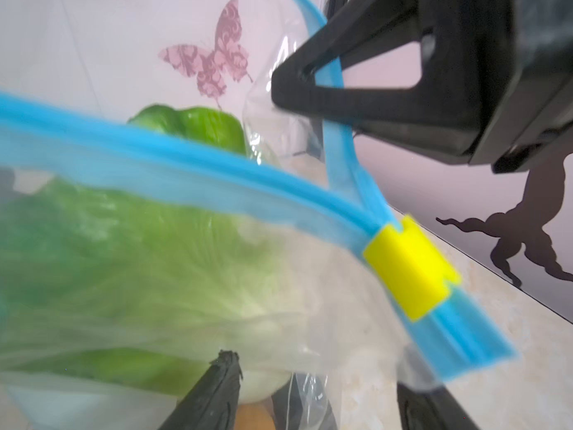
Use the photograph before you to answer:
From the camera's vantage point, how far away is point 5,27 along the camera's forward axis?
1.234 feet

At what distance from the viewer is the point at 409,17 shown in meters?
0.097

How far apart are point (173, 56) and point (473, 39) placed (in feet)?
1.763

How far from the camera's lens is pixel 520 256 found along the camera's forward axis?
1.500ft

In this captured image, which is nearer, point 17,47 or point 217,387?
point 217,387

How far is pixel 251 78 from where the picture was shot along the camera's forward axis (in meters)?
0.601

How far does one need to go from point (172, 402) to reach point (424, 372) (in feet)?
0.361

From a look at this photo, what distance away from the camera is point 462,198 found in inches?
20.10

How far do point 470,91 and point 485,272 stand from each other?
1.583ft

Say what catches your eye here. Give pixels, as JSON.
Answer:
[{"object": "blue zipper", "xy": [172, 161]}, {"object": "big green-white cabbage", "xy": [120, 247]}]

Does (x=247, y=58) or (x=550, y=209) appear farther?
(x=247, y=58)

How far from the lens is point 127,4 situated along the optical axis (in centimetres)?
42.8

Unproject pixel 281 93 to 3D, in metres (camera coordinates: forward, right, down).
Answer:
(0.112, -0.001, -0.046)

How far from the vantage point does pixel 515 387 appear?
11.62 inches

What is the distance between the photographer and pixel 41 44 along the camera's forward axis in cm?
40.0

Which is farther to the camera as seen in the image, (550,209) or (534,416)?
(550,209)

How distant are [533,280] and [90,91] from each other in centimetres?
79.3

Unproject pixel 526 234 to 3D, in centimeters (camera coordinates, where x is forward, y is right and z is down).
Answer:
(44.1, 42.1, 3.2)
